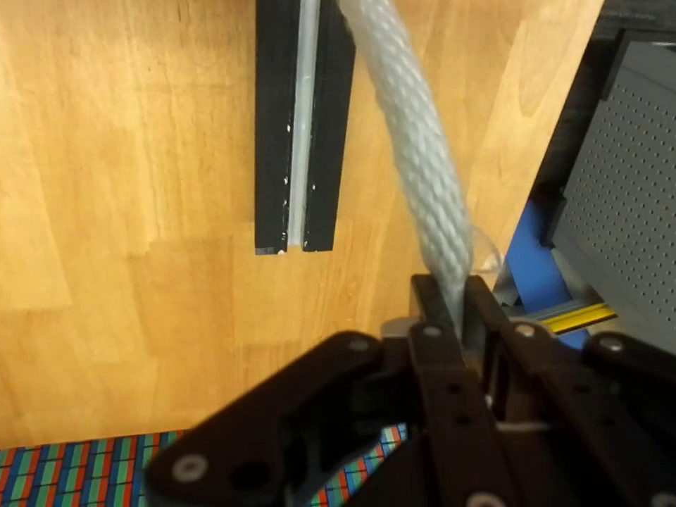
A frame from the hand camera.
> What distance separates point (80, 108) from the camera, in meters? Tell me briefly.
I'd say 0.40 m.
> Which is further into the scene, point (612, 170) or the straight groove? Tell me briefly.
Point (612, 170) is farther.
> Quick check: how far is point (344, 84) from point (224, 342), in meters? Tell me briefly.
Roughly 0.33 m in a straight line.
